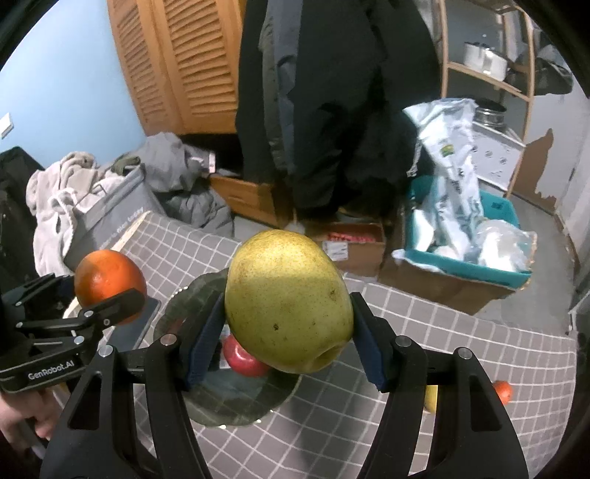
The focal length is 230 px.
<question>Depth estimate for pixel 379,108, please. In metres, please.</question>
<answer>Approximately 0.416 m.</answer>
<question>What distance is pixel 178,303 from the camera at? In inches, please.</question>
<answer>Estimated at 13.2 in.</answer>
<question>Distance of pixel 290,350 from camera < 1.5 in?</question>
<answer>nope</answer>
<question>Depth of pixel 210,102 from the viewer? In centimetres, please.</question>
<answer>Maybe 63.2 cm.</answer>
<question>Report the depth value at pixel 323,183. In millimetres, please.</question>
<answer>Close to 519 mm.</answer>
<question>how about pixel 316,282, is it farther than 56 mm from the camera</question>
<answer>yep</answer>
